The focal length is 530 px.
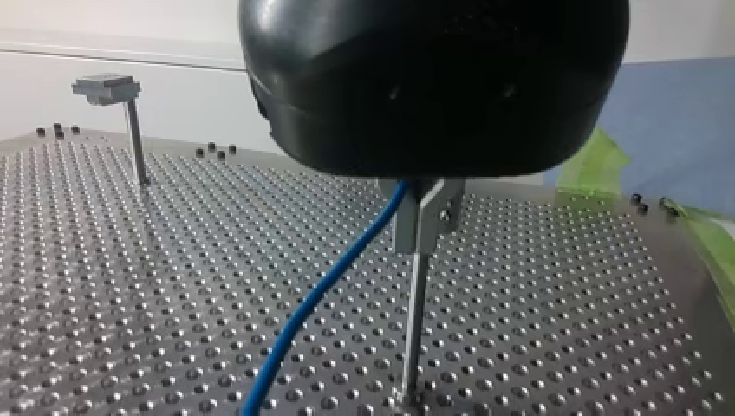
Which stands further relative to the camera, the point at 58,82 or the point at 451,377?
the point at 58,82

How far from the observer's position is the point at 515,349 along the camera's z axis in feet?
1.11

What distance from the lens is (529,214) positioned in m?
0.54

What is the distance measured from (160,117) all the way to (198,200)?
0.80 m

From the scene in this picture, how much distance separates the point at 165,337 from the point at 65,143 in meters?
0.49

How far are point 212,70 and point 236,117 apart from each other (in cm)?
11.0

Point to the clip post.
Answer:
[422, 215]

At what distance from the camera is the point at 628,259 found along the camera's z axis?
18.15 inches

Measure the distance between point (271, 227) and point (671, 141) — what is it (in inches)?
24.99

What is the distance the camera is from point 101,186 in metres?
0.56

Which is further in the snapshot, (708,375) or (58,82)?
(58,82)

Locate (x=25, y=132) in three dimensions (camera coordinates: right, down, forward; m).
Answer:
(-0.893, -0.236, 1.353)

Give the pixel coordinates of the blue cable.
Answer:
[321, 290]

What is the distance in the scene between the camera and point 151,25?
1420mm

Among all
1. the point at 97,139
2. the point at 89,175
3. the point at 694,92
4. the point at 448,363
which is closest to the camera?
the point at 448,363

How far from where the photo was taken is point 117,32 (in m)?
1.45

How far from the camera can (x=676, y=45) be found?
104.5cm

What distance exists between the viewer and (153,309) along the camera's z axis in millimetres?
356

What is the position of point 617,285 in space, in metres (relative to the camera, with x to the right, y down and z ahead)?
(0.193, 0.048, 0.417)
